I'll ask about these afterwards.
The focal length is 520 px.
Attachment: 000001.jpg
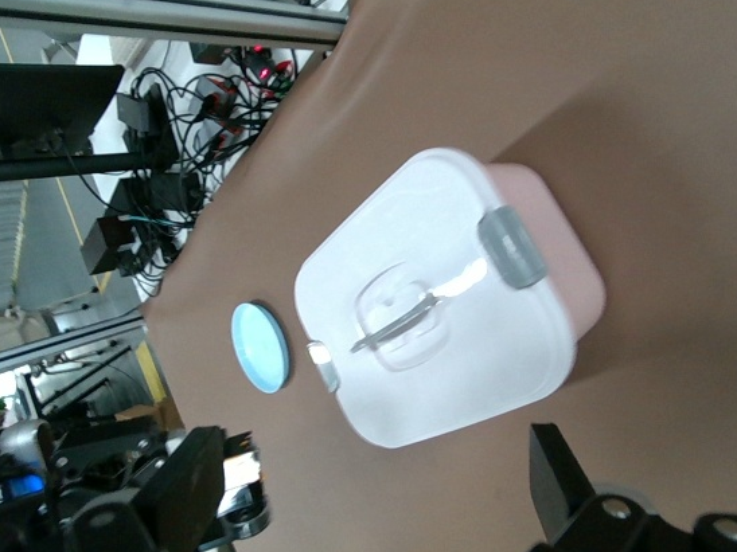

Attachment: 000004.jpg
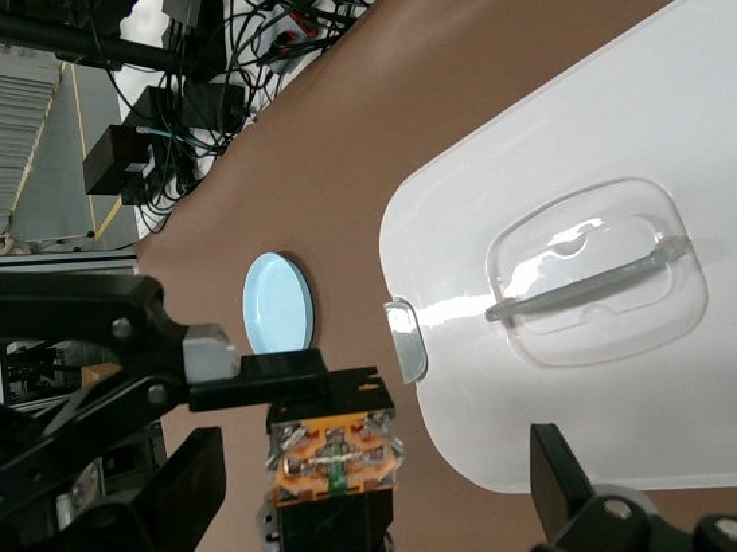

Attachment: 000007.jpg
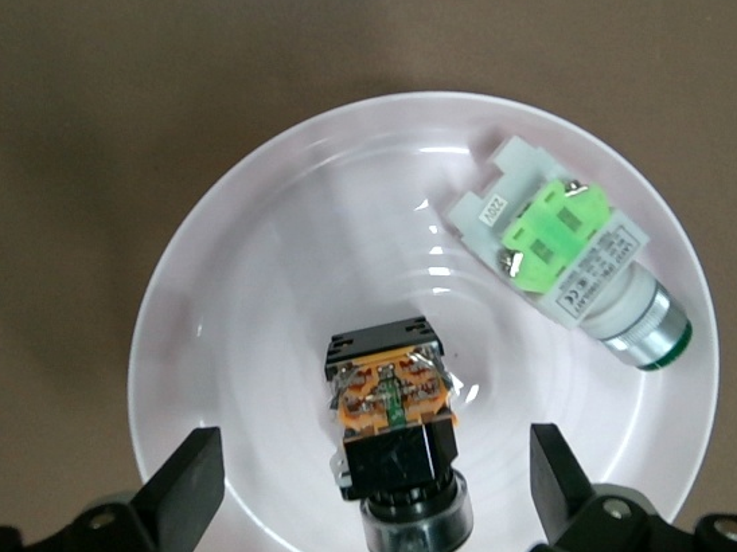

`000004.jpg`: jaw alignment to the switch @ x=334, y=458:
1.6cm to the left and 1.6cm down
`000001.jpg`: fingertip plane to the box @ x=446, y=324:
31.2cm
